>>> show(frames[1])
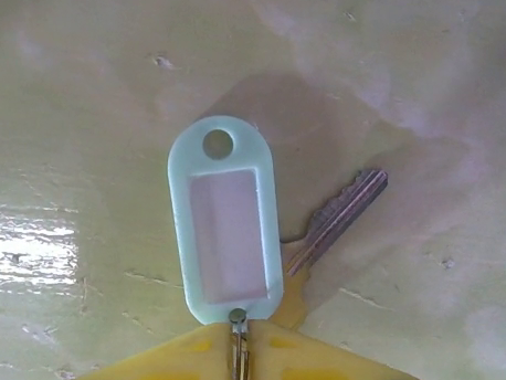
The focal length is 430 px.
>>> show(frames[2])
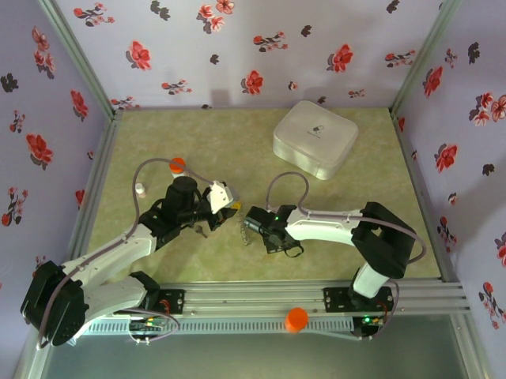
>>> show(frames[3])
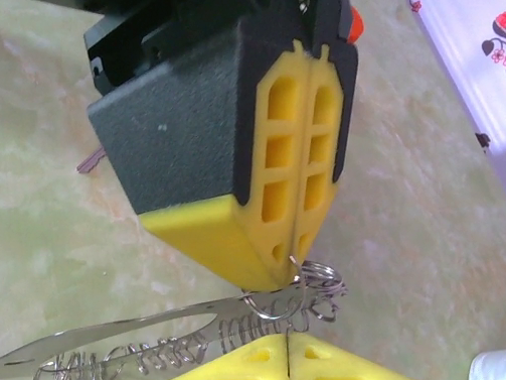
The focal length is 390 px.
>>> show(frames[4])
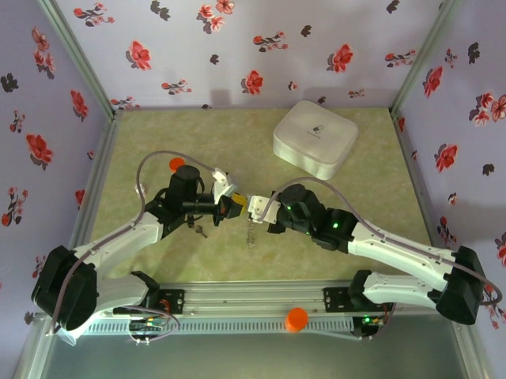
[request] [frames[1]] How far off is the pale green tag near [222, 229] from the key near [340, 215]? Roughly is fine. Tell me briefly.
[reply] It's about 1 inch.
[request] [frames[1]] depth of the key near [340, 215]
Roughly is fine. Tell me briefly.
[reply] Maybe 4 inches.
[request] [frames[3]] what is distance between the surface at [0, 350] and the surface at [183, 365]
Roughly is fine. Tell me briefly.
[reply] They're about 4 inches apart.
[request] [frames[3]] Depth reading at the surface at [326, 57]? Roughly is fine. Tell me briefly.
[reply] I'd estimate 4 inches.
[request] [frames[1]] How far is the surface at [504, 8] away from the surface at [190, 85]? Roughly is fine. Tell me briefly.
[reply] Somewhere around 3 inches.
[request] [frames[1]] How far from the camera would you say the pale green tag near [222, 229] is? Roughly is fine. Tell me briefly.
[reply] 4 inches.
